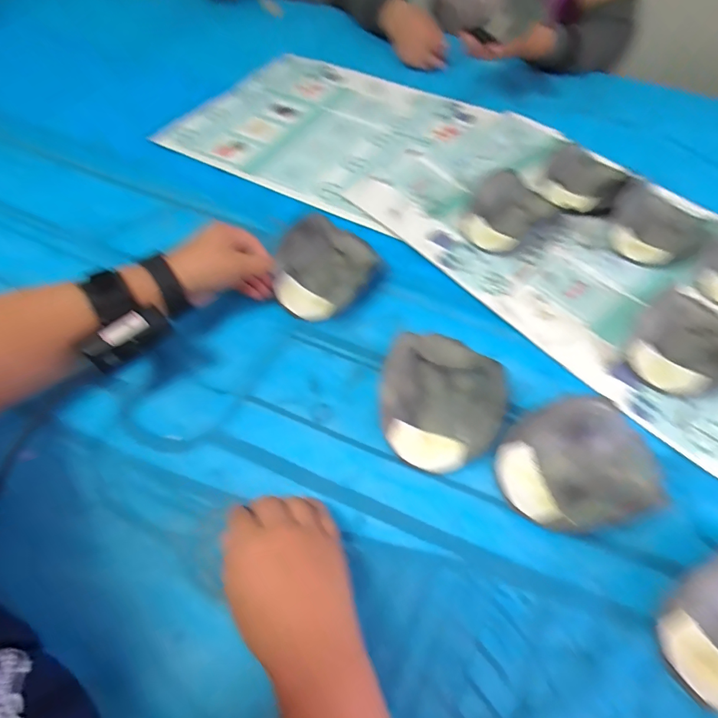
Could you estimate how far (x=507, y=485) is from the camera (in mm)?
372

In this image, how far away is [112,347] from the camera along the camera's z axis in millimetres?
358

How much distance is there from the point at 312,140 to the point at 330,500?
1.966 ft

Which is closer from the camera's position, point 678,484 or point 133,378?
point 678,484

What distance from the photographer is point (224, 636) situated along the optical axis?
11.72 inches

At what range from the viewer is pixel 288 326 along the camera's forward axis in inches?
18.38

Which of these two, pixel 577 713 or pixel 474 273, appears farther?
pixel 474 273

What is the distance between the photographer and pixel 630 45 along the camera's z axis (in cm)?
95.8

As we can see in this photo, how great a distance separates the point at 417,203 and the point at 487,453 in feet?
1.30

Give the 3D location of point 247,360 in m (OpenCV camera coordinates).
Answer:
(-0.118, 0.002, 0.441)

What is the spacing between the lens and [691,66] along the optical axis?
0.90m

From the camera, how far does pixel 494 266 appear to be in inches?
21.35

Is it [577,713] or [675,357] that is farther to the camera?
[675,357]

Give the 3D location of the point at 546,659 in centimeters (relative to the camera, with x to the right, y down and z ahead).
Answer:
(13.7, 22.0, 30.7)

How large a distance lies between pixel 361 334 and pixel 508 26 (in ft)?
2.40

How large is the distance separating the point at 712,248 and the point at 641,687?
0.52 m

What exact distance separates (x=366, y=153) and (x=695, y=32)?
2.502 ft

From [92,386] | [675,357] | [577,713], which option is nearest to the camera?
[577,713]

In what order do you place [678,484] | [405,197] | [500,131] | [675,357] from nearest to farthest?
[678,484] → [675,357] → [405,197] → [500,131]

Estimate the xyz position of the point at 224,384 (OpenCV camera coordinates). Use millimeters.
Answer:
(-138, 27, 427)

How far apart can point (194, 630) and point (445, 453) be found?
9.60 inches

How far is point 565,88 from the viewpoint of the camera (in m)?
0.92

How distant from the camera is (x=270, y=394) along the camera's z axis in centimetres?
42.2
